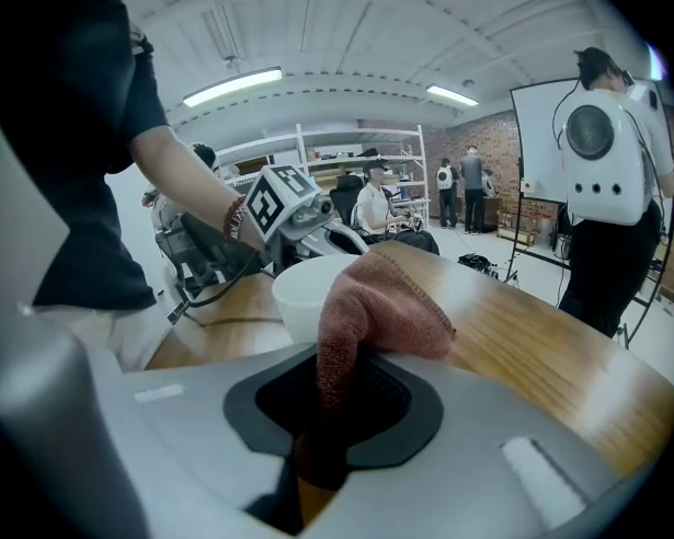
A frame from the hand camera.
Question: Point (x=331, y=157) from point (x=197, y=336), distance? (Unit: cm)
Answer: 248.8 cm

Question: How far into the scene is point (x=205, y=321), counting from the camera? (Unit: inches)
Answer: 10.2 in

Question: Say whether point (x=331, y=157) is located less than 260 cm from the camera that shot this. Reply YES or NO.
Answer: YES

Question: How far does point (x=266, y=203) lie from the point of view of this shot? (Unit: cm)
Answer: 16.7 cm

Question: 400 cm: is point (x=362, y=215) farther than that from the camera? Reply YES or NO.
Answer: NO

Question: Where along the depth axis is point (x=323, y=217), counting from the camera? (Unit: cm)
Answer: 21.7 cm

